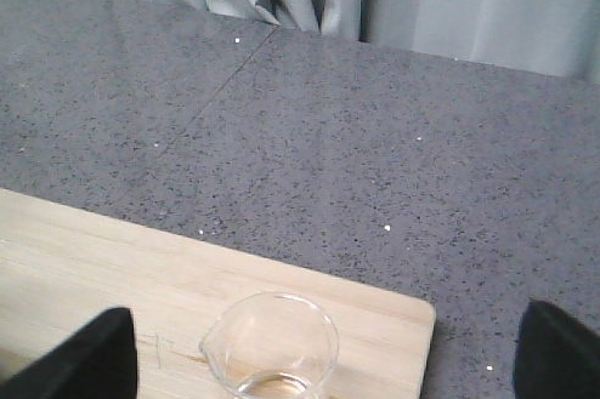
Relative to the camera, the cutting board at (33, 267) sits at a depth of 0.323 meters.
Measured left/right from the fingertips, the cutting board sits 0.161 meters left.
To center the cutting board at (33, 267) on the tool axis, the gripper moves 0.161 meters left and 0.085 meters down.
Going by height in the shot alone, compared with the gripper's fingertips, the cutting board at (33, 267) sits higher.
